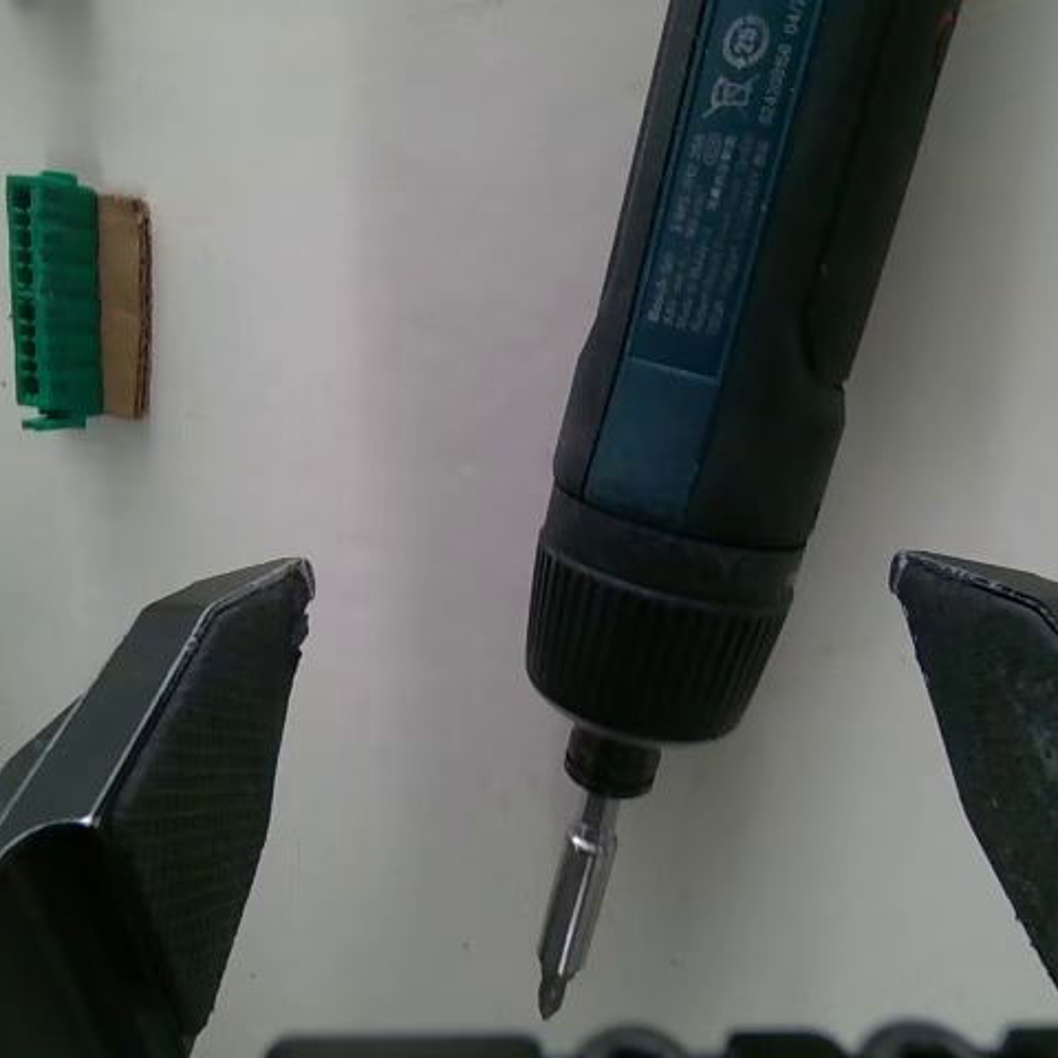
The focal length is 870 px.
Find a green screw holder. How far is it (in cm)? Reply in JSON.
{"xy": [54, 274], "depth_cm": 17.1}
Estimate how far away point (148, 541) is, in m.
0.184
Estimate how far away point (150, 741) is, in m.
0.064
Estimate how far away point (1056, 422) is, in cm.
12.5
